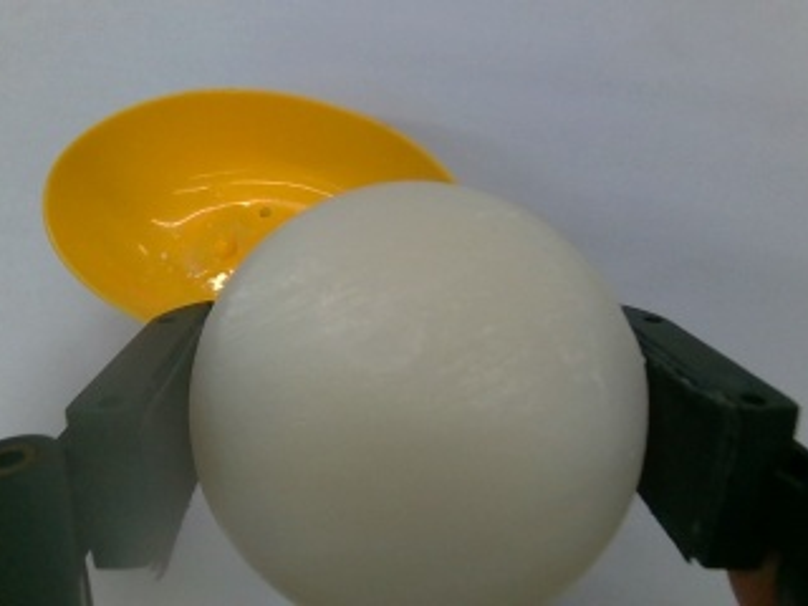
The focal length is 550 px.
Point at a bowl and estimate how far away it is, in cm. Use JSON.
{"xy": [190, 172], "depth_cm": 17.9}
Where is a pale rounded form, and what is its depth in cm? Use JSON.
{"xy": [420, 377], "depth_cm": 6.8}
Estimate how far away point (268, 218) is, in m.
0.182
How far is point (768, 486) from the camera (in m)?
0.066
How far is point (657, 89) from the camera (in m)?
0.202
